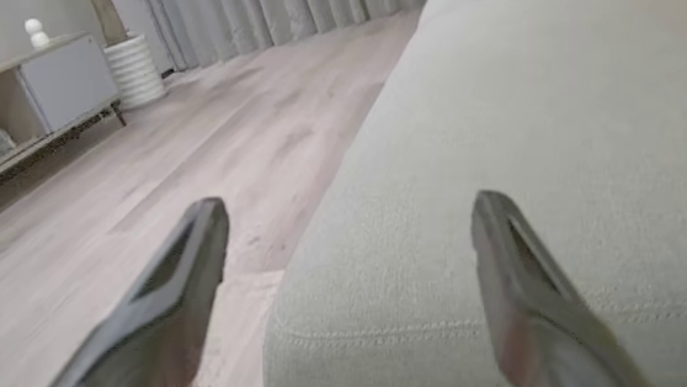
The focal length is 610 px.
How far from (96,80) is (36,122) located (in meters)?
0.385

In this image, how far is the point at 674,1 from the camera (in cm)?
93.6

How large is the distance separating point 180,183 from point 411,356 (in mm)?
1612

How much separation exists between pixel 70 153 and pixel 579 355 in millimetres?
3053

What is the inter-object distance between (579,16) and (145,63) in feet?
8.633

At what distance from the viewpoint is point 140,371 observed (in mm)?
76

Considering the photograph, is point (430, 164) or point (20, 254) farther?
point (20, 254)

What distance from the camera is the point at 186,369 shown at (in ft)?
0.288

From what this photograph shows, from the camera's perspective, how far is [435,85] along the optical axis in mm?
887

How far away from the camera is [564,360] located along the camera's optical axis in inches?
2.93

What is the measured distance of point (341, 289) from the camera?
529mm

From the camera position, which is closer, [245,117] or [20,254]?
[20,254]

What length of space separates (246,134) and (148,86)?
4.013ft

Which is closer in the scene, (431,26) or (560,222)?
(560,222)

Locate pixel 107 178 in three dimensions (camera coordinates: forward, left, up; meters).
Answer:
(2.274, 0.883, 0.057)

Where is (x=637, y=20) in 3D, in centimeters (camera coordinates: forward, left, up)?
(87.9, -43.1, 25.4)

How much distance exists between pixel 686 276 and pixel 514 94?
369mm

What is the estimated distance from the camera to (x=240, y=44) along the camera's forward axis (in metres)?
3.729

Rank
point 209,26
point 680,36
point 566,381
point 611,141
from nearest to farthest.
point 566,381, point 611,141, point 680,36, point 209,26

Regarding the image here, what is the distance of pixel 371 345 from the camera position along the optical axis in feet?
1.605

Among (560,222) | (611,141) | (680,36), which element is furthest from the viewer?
(680,36)

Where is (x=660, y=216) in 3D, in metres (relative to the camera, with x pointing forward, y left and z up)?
(0.462, -0.241, -0.017)

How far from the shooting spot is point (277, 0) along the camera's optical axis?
3560 mm
